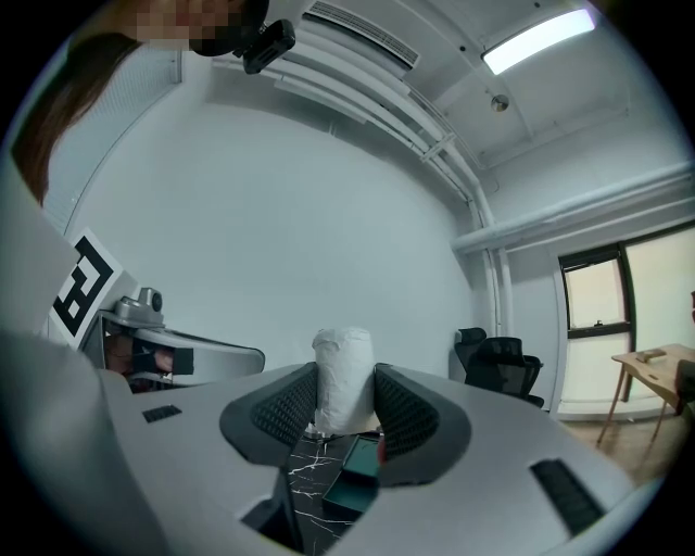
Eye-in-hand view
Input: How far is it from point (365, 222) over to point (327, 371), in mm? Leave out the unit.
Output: 1130
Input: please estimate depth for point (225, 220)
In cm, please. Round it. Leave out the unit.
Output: 66
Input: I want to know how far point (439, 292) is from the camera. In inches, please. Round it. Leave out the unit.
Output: 58
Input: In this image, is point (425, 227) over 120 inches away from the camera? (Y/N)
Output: N.
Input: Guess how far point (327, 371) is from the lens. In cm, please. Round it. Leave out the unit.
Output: 10
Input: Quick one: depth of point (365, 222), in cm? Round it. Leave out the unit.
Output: 111
